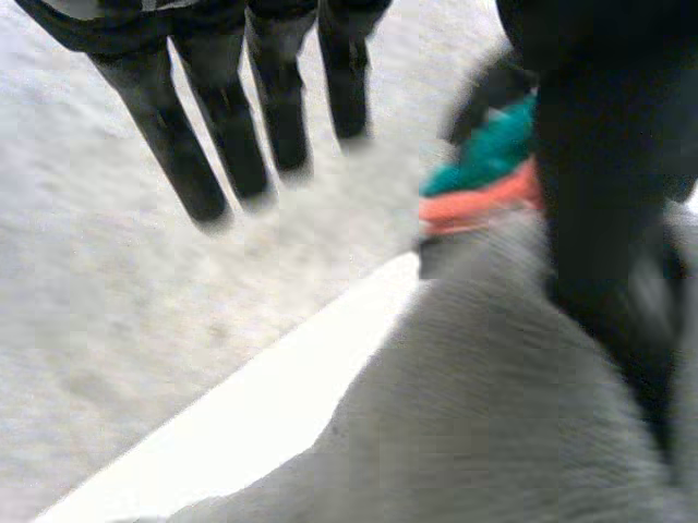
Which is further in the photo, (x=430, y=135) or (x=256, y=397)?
(x=430, y=135)

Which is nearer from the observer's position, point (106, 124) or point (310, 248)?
point (106, 124)

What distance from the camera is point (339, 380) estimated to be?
1.513 feet

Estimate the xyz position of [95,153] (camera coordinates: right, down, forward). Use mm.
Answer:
(-352, -155, 587)

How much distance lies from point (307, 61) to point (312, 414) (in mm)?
710

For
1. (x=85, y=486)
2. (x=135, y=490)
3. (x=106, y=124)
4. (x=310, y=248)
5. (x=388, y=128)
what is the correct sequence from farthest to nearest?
1. (x=388, y=128)
2. (x=310, y=248)
3. (x=106, y=124)
4. (x=85, y=486)
5. (x=135, y=490)

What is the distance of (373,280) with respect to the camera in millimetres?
833

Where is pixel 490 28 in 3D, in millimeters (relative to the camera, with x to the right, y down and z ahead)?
(451, -762, 1367)

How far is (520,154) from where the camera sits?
0.51m

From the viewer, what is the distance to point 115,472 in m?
0.51

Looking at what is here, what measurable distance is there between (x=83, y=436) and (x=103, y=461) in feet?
0.14

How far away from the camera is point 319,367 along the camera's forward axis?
524mm

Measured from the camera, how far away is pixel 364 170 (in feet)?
3.00

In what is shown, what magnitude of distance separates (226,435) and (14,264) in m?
0.33

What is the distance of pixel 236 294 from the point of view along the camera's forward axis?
2.254 ft

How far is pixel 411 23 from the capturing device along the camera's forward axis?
1.10 metres

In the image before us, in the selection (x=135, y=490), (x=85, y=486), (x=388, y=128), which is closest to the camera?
(x=135, y=490)

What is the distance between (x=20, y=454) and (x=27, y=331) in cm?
14.1

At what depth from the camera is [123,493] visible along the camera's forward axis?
0.44 metres

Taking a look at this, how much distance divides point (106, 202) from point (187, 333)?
216 millimetres

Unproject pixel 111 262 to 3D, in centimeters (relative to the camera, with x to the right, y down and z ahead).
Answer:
(-32.4, -0.4, 58.0)

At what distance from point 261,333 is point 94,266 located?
263 mm
